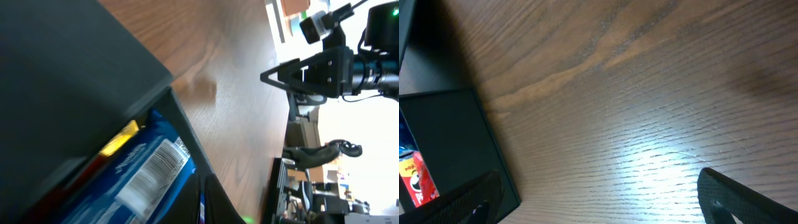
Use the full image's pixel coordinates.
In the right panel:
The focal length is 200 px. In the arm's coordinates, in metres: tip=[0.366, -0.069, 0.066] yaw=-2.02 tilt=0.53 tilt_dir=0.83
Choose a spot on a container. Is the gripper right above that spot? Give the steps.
Container: pixel (442, 137)
Where the gripper would land: (646, 131)
Offset right in the picture ≈ -0.225 m
Offset up in the picture ≈ -0.035 m
Picture right, in the arm's axes = (cos(yaw), sin(yaw)) = (cos(-2.02), sin(-2.02)) = (-0.434, -0.901)
Picture up, in the arm's axes = (-sin(yaw), cos(yaw)) = (0.901, -0.434)
Move = offset right · picture right + offset up · picture up = -0.225 · (-0.434, -0.901) + (-0.035) · (0.901, -0.434) = (0.066, 0.218) m
Goal = tip + move = (0.366, -0.069) + (0.066, 0.218) = (0.432, 0.149) m
Distance to move = √(0.066² + 0.218²) = 0.228 m
Lined up (within 0.02 m)? 0.228 ≥ 0.02, so no
